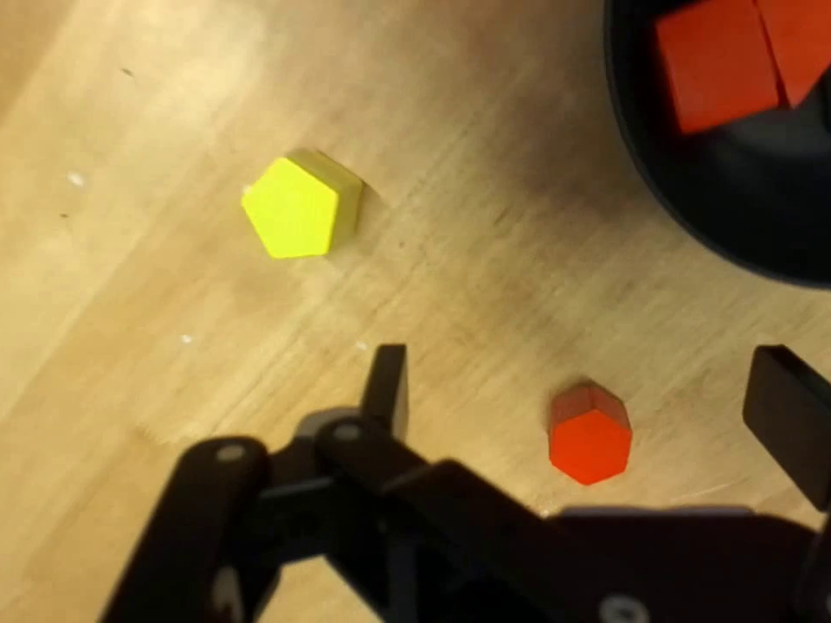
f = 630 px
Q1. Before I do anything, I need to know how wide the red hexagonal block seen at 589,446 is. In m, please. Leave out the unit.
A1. 0.037

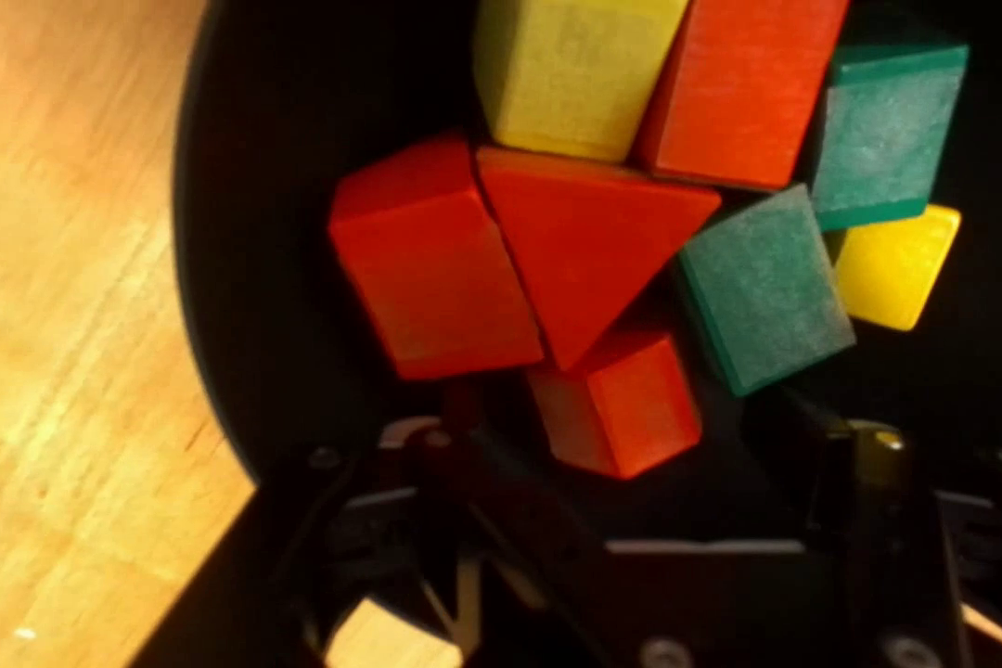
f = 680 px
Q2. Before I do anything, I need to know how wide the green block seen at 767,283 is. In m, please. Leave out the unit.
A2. 0.029

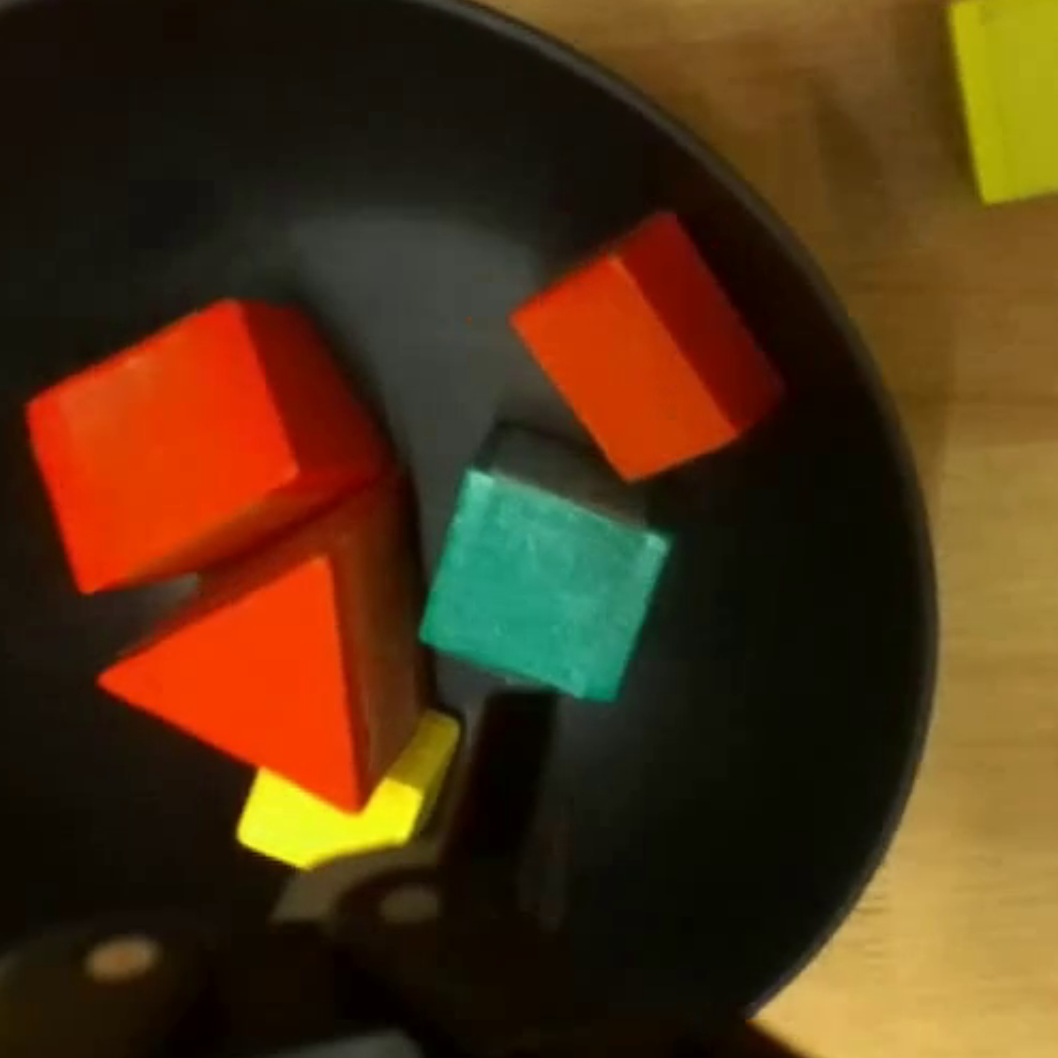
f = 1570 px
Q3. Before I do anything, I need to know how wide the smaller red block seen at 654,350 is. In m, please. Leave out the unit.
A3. 0.028

